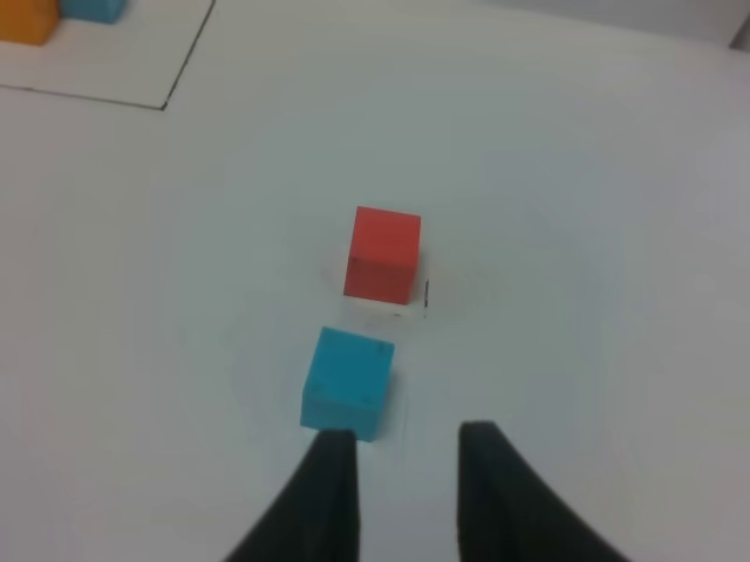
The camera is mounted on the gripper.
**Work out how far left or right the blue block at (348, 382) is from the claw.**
Left 1.1 centimetres

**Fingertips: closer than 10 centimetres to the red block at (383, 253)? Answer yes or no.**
No

